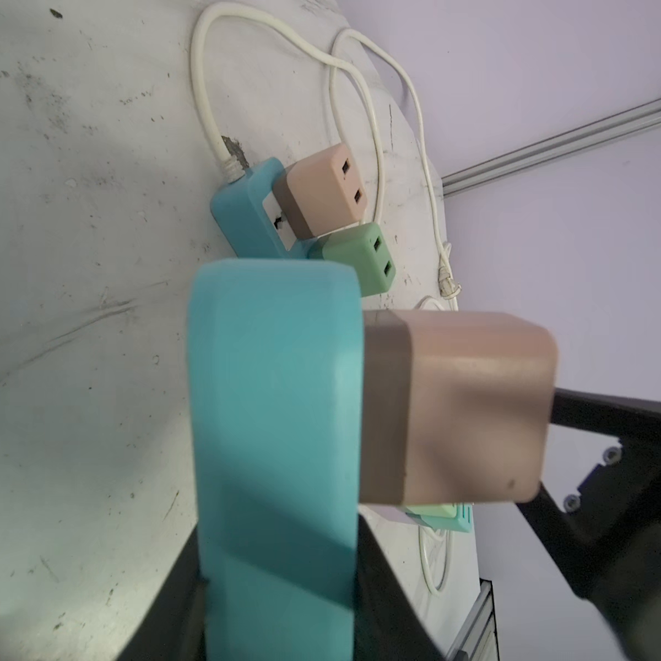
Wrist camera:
Under the rule 'ignore the big teal socket block at pixel x=275, y=336 unless it is the nearer of it and the plug at pixel x=319, y=189 to the lens', is the big teal socket block at pixel x=275, y=336 ignored? No
A robot must accept the correct claim about distance to the camera. Which does it accept: the plug at pixel x=319, y=189 is nearer or the big teal socket block at pixel x=275, y=336 is nearer? The big teal socket block is nearer
With a gradient filter shading the lower part of the frame, which of the big teal socket block at pixel x=275, y=336 or the plug at pixel x=319, y=189 receives heavier shading? The big teal socket block
